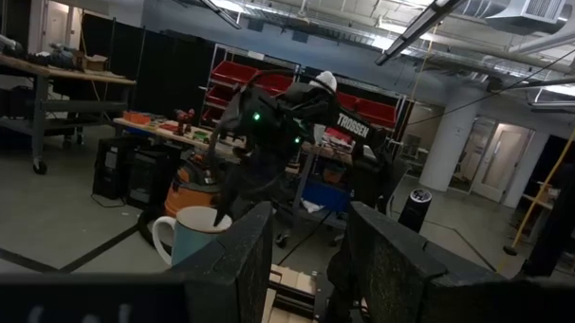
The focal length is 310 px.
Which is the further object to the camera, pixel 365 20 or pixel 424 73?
pixel 424 73

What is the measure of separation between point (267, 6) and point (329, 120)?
189.82 inches

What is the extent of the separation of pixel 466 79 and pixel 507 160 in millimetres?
1623

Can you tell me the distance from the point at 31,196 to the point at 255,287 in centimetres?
321.0

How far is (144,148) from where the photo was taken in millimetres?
2827

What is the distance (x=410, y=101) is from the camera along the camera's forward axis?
440.2cm

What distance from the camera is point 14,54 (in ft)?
9.369

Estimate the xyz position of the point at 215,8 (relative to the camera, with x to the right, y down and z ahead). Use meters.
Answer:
(-1.142, -2.433, 4.894)

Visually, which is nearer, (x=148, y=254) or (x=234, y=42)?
(x=148, y=254)

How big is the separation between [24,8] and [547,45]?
6.944 m

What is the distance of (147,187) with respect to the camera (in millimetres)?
2743

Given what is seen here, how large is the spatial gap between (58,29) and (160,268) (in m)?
4.272

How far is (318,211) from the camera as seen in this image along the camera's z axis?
2.793 m

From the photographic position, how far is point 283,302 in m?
0.754

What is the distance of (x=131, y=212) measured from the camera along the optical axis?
2.687 meters

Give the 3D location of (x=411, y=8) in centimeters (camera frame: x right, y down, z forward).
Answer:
(163.1, -201.4, 404.2)

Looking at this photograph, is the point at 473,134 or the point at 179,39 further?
the point at 473,134

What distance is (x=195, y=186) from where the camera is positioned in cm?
253.2

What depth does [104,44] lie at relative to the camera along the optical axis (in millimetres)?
4025

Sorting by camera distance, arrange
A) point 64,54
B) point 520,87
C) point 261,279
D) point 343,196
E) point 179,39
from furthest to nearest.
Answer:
point 520,87
point 179,39
point 64,54
point 343,196
point 261,279

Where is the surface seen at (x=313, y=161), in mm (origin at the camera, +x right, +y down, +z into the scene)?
(231, 0, 2745)

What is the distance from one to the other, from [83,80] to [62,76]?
1.846 ft

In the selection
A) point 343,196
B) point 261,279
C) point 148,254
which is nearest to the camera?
point 261,279
